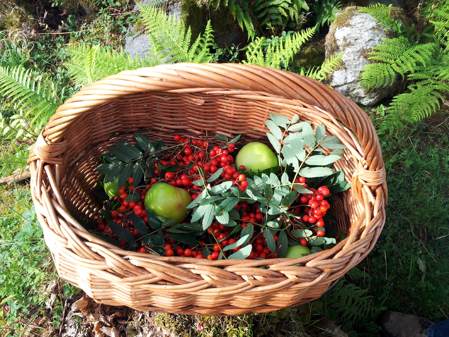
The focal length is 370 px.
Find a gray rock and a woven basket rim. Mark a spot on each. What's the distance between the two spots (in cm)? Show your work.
Gray rock: pixel (354, 53), depth: about 102.4 cm
Woven basket rim: pixel (206, 85), depth: about 48.6 cm
Offset across the image: about 43.3 cm
Depth offset = 102.4 - 48.6 = 53.8 cm
Distance = sqrt(offset across the image^2 + depth offset^2) = sqrt(43.3^2 + 53.8^2) = 69.1 cm
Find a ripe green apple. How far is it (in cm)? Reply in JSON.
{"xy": [168, 201], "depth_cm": 60.3}
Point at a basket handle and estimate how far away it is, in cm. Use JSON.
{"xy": [206, 82], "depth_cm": 48.5}
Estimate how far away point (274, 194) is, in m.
0.573
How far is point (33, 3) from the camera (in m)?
1.233
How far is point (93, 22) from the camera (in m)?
1.240
